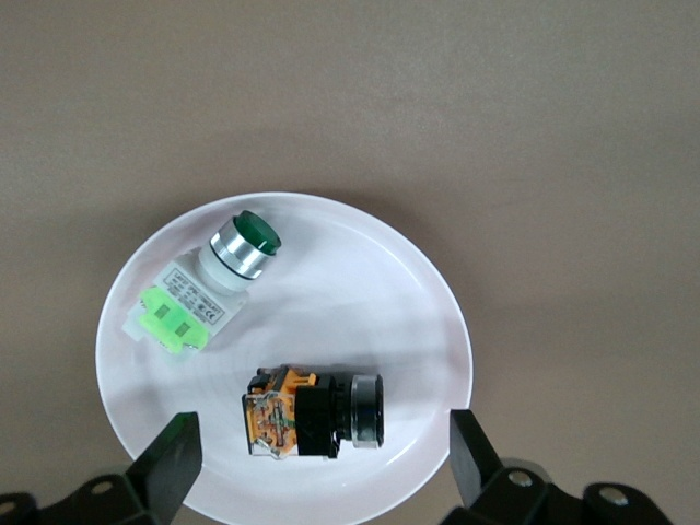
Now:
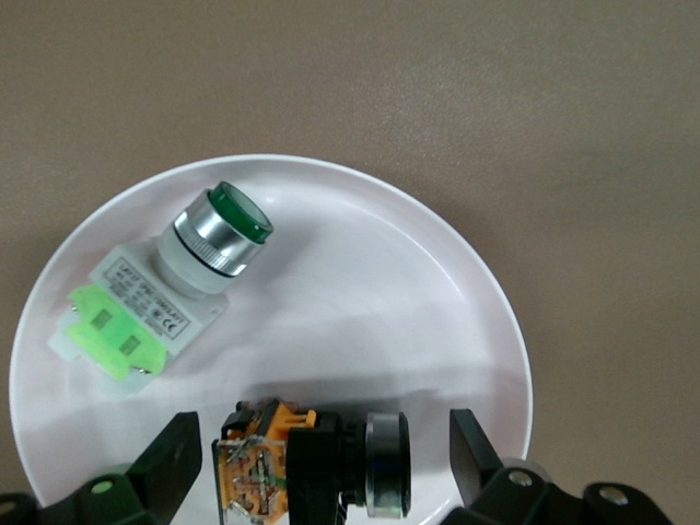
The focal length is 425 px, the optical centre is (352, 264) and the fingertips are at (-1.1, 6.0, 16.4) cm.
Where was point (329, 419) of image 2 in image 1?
[325, 379]
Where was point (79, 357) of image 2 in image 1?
[144, 337]
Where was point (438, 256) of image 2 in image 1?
[404, 261]
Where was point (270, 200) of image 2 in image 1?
[279, 220]
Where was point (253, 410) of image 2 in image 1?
[269, 374]
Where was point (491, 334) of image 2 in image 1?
[443, 316]
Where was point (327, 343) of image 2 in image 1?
[323, 324]
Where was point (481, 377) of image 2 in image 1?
[437, 347]
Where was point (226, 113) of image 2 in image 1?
[244, 155]
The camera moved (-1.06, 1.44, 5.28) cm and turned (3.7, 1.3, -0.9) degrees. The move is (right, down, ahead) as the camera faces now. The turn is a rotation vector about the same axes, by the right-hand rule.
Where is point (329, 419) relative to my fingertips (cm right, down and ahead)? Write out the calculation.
In image 1: (325, 379)
Lens distortion: small
Corrected for the turn = (325, 379) rotated by (-3.7, -1.3, 0.9) degrees = (313, 409)
Disparity in x = 313 - 329 = -16 px
Pixels from centre = 313 - 352 = -39 px
Depth = (focal length * move right - pixels from centre * move ahead) / disparity = (425 * (-1.06) - (-39) * 5.28) / (-16) = (-450.5 - (-205.92)) / (-16) = -244.58 / (-16) = 15.3 cm
Right of the camera = (x - centre x) * depth / focal length = (329 - 352) * 15.3 / 425 = -0.8 cm
Down from the camera = (y - centre y) * depth / focal length = (419 - 264) * 15.3 / 425 = 5.6 cm
From the fingertips = (right, down, depth) - fingertips = (-0.8, 5.6, 15.3) - (-1.1, 6.0, 16.4) = (0.3, -0.4, -1.1) cm
If I closed now, would that point be between the fingertips? yes
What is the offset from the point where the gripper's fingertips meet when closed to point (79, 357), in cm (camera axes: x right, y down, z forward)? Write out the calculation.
In image 1: (144, 337)
Lens distortion: small
Corrected for the turn = (144, 337) rotated by (-3.7, -1.3, 0.9) degrees = (128, 363)
Disparity in x = 128 - 79 = 49 px
Pixels from centre = 128 - 352 = -224 px
Depth = (focal length * move right - pixels from centre * move ahead) / disparity = (425 * (-1.06) - (-224) * 5.28) / 49 = (-450.5 - (-1182.72)) / 49 = 732.22 / 49 = 14.9 cm
Right of the camera = (x - centre x) * depth / focal length = (79 - 352) * 14.9 / 425 = -9.6 cm
Down from the camera = (y - centre y) * depth / focal length = (357 - 264) * 14.9 / 425 = 3.3 cm
From the fingertips = (right, down, depth) - fingertips = (-9.6, 3.3, 14.9) - (-1.1, 6.0, 16.4) = (-8.5, -2.7, -1.5) cm
If I closed now, would that point be between the fingertips? no
